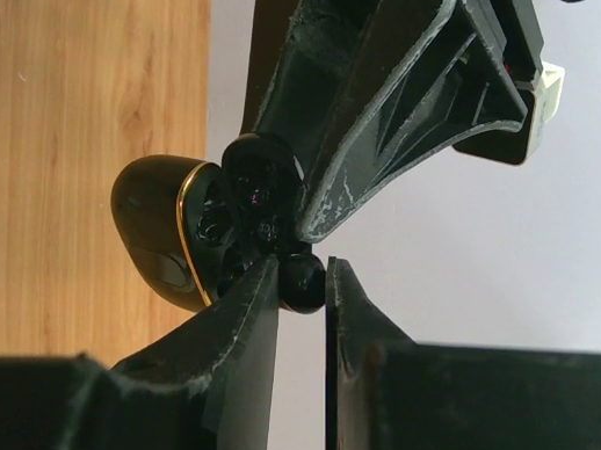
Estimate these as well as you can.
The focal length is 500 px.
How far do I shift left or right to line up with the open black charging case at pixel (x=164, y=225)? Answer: 32 millimetres left
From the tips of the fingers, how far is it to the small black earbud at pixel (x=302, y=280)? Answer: approx. 14 millimetres
